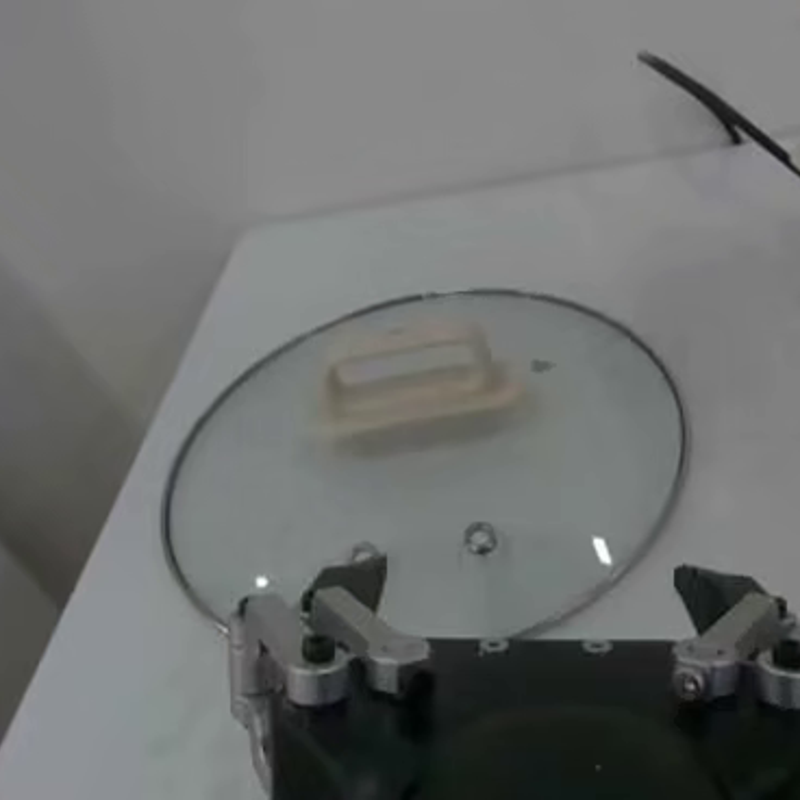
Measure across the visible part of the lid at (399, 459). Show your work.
Actual span ≈ 27.8 cm
Endpoints: (181, 450), (683, 471)
Span in pixels = sqrt((683 - 181)^2 + (471 - 450)^2) = 502 px
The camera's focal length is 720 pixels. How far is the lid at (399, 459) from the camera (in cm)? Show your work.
Depth = focal length * actual span / span in pixels = 720 * 27.8 / 502 = 39.9 cm
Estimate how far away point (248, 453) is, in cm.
39.8
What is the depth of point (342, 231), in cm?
60.7
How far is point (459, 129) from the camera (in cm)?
60.5
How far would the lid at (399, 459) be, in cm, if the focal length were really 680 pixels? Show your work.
Depth = focal length * actual span / span in pixels = 680 * 27.8 / 502 = 37.7 cm
